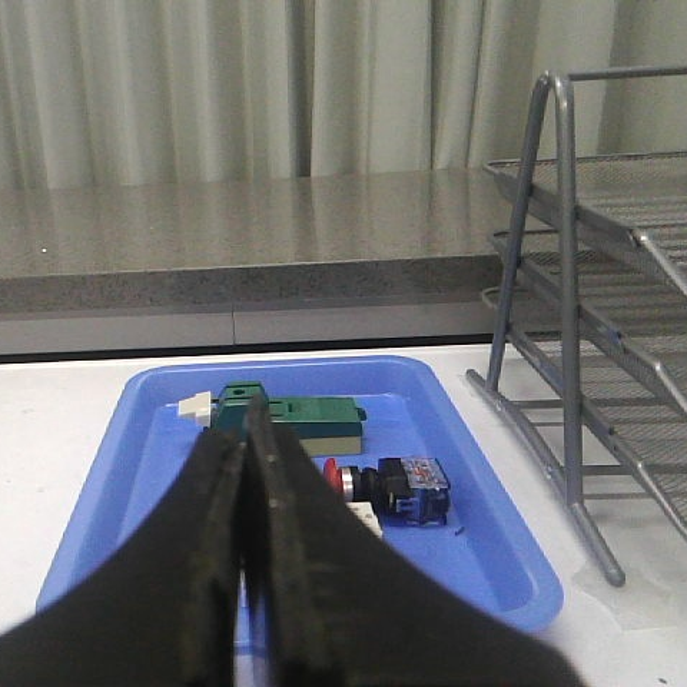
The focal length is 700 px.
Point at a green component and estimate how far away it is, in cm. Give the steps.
Position in the image: (325, 422)
Endpoints: (216, 406), (362, 431)
Size in the image = √((362 - 216)² + (431 - 406)²) = 148 px
Physical size ≈ 10.9 cm
Distance = focal length × physical size / size in the image = 700 × 10.9 / 148 = 51.6 cm
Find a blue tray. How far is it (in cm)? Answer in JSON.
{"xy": [485, 554], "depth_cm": 40.1}
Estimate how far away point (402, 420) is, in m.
0.57
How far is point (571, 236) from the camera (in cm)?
41.8
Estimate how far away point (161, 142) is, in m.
1.25
